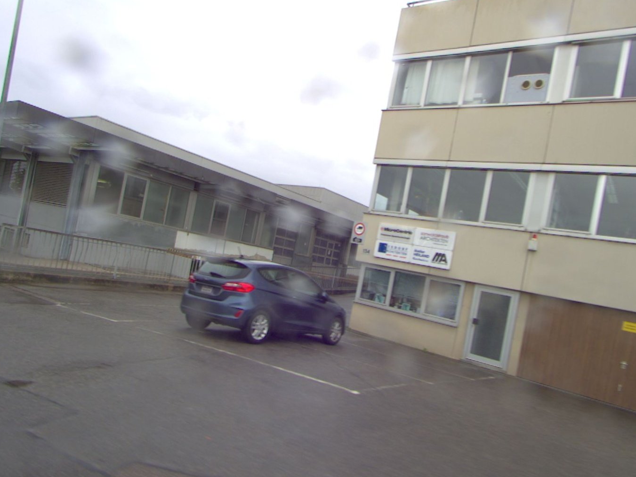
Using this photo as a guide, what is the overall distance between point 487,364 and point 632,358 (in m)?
3.27

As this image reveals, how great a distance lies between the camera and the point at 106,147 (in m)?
17.2

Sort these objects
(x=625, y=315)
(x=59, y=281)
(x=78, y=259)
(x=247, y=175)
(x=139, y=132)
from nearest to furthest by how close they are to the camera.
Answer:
(x=625, y=315), (x=59, y=281), (x=78, y=259), (x=139, y=132), (x=247, y=175)

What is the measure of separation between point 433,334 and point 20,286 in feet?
35.9

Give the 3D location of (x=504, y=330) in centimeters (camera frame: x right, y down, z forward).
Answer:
(492, 232, 1212)

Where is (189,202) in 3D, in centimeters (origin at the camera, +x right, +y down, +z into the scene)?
(-669, -178, 2430)

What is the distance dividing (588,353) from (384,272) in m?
5.96

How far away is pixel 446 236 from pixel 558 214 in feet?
10.0

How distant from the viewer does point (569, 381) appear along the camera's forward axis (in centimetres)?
1107

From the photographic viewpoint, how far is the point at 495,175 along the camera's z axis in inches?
598

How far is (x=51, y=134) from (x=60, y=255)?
16.5 feet

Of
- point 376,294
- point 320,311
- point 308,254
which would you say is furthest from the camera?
point 308,254

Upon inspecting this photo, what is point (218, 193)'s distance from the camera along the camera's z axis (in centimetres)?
2558

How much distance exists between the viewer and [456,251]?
13035mm

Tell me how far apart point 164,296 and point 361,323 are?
6074 millimetres

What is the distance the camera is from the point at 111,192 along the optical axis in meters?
20.9

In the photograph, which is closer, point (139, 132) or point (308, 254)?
point (139, 132)

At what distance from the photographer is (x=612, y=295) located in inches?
424

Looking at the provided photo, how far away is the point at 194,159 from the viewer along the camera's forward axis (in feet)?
78.9

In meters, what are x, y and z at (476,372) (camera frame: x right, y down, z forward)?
(3.80, 3.09, 11.03)

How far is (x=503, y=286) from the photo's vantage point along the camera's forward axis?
39.9ft

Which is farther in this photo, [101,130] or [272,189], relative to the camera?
[272,189]

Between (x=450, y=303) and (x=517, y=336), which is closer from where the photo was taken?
(x=517, y=336)
